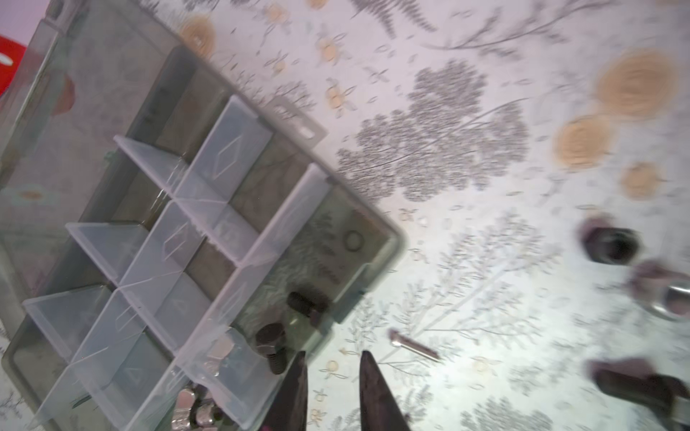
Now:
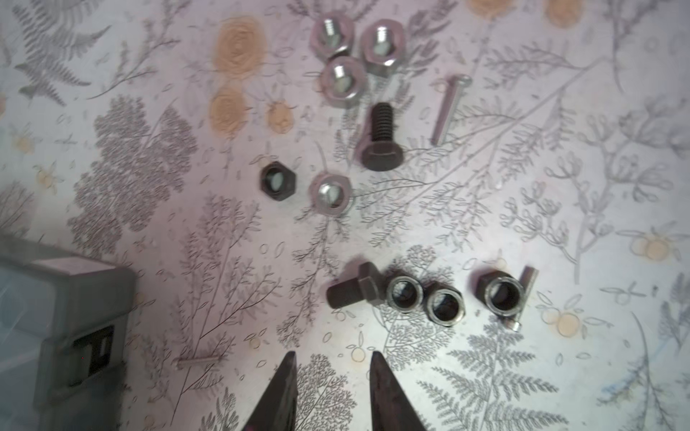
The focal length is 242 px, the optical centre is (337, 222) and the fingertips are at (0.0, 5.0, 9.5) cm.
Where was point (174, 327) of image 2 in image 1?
[402, 305]
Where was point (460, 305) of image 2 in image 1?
out of view
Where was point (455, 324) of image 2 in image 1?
out of view
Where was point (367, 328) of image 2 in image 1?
[612, 423]
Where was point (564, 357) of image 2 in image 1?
out of view
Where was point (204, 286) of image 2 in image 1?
[456, 288]
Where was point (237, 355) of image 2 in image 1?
[456, 365]
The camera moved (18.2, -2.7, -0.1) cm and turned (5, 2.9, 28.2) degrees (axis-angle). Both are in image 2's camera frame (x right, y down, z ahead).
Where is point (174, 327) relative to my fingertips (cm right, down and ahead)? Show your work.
Same point in image 1: (402, 305)
Lens distortion: small
Corrected for the turn = (402, 305) rotated by (-5, -2.9, -28.2) degrees = (428, 288)
Shift in x = 428 − 174 = 254 px
Pixels from centre = 428 − 337 = 91 px
Depth = (focal length × move right − pixels from centre × move ahead) / shift = (242 × 18.2 − 91 × (-0.1)) / 254 = (4404.4 − (-9.1)) / 254 = 4413.5 / 254 = 17.4 cm
Right of the camera ≈ -11.8 cm
Down from the camera ≈ 7.1 cm
From the fingertips = (right, down, depth) − fingertips = (-11.8, 7.1, 17.4) − (0.0, 5.0, 9.5) = (-11.8, 2.1, 7.9) cm
Between the fingers? no
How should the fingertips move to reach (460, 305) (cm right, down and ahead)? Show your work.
Same point in image 1: out of view, so can't triangulate
Depth ≈ 13.4 cm
Right of the camera ≈ 6.8 cm
Down from the camera ≈ 4.3 cm
From the fingertips = (right, down, depth) − fingertips = (6.8, 4.3, 13.4) − (0.0, 5.0, 9.5) = (6.8, -0.7, 3.9) cm
Between the fingers? no
